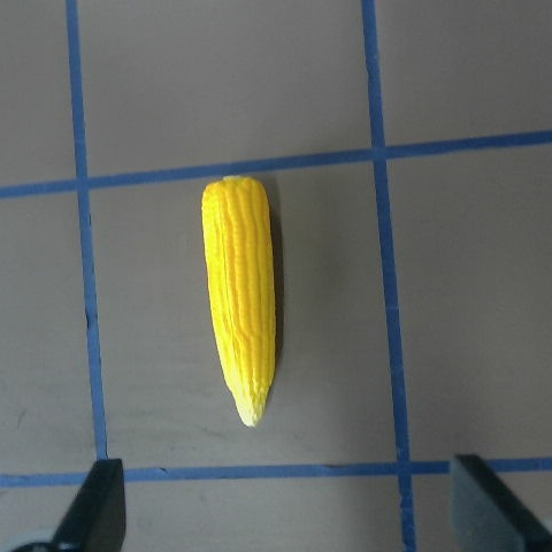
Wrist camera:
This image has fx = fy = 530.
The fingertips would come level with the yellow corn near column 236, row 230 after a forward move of twenty-three centimetres.
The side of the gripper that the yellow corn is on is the left.
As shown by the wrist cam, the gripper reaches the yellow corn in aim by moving up.
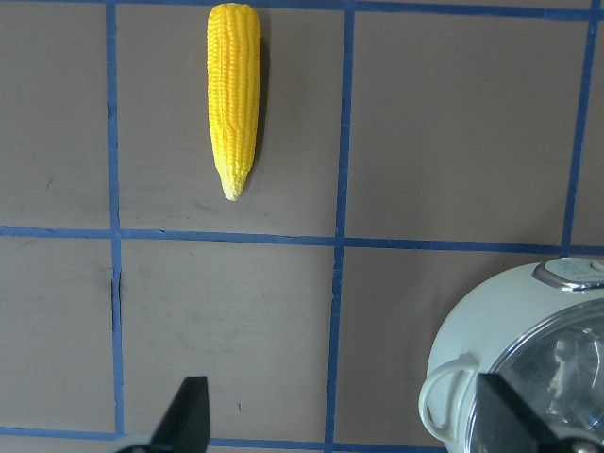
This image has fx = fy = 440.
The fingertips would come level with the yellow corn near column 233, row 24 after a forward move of twenty-six centimetres.
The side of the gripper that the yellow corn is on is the left.
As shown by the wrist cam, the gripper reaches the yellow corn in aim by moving up.
